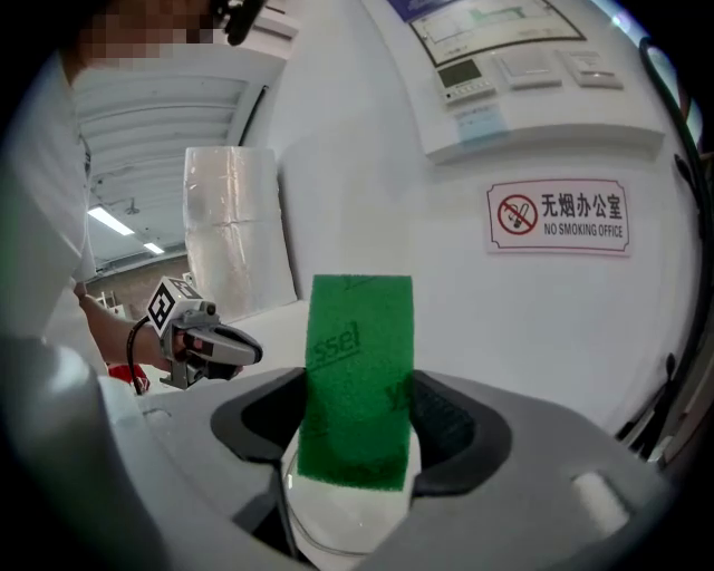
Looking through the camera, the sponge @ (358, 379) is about 0.091 meters away.
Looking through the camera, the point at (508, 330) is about 0.241 meters away.
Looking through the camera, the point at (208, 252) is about 0.469 meters away.
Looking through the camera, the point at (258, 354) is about 0.210 meters away.
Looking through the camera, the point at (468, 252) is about 0.275 meters away.
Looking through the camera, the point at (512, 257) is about 0.220 meters away.
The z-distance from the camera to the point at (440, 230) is 0.305 meters.
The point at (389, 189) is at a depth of 0.356 meters.
